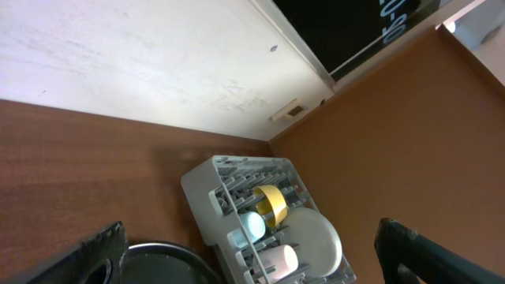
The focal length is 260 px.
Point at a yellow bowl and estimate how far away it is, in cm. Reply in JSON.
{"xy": [272, 204], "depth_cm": 65.2}
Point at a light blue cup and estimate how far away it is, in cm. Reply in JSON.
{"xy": [251, 219], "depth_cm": 54.4}
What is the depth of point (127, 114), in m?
0.568
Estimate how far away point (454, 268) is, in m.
0.060
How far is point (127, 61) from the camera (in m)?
0.442
